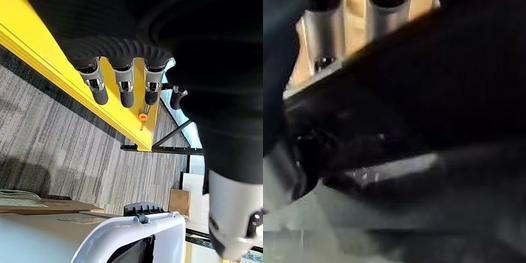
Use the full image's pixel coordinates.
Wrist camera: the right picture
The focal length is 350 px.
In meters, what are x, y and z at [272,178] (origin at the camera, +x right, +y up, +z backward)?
(-0.032, -0.012, -0.090)

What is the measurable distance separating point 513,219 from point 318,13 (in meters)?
0.09

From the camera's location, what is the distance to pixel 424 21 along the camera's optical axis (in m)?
0.11

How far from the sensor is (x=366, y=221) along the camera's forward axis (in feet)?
0.42

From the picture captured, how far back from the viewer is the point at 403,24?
0.369ft

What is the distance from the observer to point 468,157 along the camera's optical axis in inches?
5.17

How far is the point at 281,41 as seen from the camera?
6.4 centimetres

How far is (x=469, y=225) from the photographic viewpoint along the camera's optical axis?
4.66 inches

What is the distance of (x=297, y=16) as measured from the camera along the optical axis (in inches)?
2.47

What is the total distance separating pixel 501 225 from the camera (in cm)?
11.7

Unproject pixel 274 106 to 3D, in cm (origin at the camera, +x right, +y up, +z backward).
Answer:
(-2.6, 0.5, -7.4)

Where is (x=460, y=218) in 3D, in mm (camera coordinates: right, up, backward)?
(22, -29, -121)

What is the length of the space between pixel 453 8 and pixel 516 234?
0.07m

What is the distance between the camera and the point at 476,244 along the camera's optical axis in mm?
114
